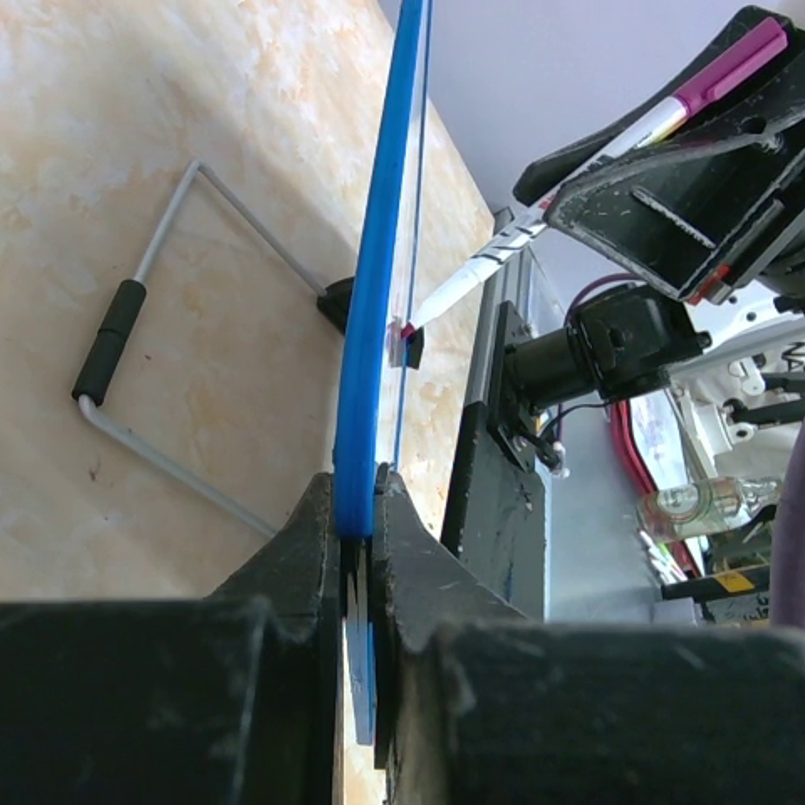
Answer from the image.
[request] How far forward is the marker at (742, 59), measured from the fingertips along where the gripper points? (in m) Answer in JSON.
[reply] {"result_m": 0.158}
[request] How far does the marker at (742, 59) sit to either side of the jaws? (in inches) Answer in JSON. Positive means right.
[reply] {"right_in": 5.3}
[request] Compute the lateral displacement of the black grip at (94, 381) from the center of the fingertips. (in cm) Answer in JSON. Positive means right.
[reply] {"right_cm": -8.9}
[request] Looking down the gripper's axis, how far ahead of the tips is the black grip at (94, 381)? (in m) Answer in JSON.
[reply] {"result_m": 0.065}
